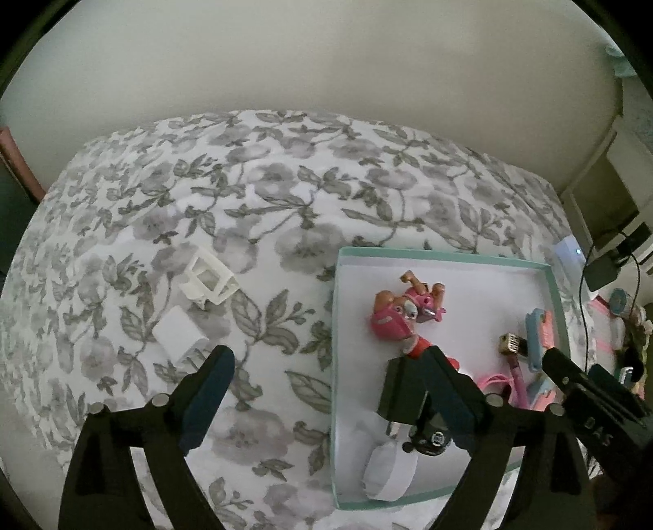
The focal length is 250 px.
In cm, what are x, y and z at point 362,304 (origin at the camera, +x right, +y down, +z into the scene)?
(3.4, 2.3, 23.3)

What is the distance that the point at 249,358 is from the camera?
211 mm

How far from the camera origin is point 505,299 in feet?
0.791

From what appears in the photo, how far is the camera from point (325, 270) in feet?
0.822

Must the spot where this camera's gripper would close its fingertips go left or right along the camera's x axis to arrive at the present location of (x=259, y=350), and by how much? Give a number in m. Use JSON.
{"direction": "left", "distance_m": 0.059}

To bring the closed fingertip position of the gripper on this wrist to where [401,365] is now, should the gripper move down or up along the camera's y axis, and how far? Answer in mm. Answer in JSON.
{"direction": "down", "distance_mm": 29}

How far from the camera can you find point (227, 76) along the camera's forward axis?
1.119 ft

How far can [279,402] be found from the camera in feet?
0.647

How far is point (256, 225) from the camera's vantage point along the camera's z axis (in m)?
0.267

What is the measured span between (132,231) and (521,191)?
24.41 inches

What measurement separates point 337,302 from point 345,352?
48mm

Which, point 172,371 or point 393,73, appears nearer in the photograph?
point 172,371

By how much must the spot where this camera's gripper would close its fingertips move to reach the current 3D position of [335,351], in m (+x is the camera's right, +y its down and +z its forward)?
(0.008, 0.022, 0.064)

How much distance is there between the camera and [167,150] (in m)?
0.338

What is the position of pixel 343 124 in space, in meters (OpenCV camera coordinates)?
(0.030, -0.261, 0.362)

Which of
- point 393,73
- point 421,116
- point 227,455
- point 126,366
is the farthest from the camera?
point 421,116

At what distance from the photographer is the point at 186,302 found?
0.753 feet

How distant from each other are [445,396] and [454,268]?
0.657 ft

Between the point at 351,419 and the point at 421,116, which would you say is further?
the point at 421,116

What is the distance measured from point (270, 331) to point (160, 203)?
0.805 ft

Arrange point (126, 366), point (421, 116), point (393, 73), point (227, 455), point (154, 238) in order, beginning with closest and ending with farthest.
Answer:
1. point (227, 455)
2. point (126, 366)
3. point (154, 238)
4. point (393, 73)
5. point (421, 116)

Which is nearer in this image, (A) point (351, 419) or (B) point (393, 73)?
(A) point (351, 419)

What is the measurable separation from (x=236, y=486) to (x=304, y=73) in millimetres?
591

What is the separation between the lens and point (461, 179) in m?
0.321

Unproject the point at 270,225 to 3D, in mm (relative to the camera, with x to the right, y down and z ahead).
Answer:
(-60, -60, 266)

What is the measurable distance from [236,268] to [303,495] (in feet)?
0.760

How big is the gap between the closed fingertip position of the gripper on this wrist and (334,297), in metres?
0.080
